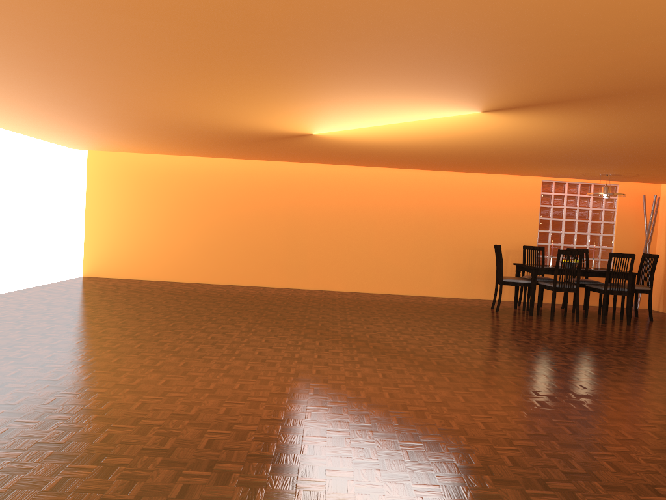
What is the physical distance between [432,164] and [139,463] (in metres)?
5.41

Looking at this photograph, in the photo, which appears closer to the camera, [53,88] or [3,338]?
[53,88]

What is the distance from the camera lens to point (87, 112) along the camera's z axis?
4620mm

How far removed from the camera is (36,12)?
7.58ft

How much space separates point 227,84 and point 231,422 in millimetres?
1903

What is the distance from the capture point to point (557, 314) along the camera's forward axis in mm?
7038

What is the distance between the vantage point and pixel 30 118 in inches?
201

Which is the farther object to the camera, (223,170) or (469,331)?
(223,170)

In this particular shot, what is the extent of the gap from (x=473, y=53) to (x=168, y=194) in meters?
6.23

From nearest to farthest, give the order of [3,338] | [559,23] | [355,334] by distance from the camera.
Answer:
1. [559,23]
2. [3,338]
3. [355,334]

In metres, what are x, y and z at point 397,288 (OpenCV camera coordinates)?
(0.90, 0.54, 8.09)

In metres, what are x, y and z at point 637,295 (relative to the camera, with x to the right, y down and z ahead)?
(3.77, 0.56, 7.16)

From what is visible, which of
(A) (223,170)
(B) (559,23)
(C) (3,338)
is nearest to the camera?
(B) (559,23)

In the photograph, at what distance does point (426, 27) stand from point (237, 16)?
0.73m

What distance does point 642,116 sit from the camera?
3.59 meters

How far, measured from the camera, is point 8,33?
8.60 feet

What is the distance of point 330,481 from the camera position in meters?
2.11

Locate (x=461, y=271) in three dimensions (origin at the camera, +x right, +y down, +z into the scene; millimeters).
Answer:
(1799, 305, 8077)

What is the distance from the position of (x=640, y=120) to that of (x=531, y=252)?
4.01 m

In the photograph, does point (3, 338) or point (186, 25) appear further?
point (3, 338)

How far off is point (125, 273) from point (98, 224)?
2.55 feet

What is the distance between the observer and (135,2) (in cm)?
214

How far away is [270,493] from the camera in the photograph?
198 centimetres
